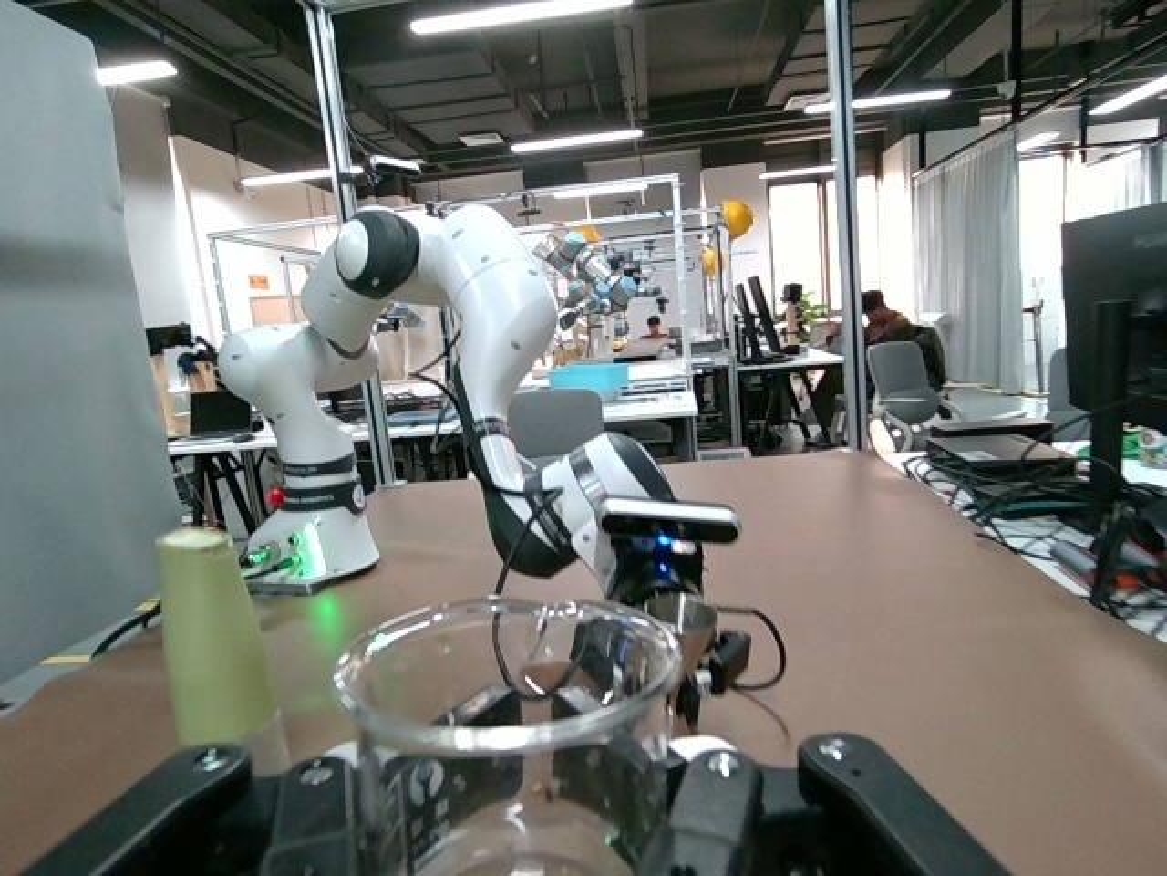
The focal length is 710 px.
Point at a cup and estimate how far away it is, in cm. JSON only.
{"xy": [520, 785], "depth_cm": 10.0}
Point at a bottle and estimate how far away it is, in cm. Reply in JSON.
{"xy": [225, 701], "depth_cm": 51.3}
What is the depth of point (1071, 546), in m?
0.905
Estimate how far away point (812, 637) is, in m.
0.768
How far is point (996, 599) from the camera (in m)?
0.816
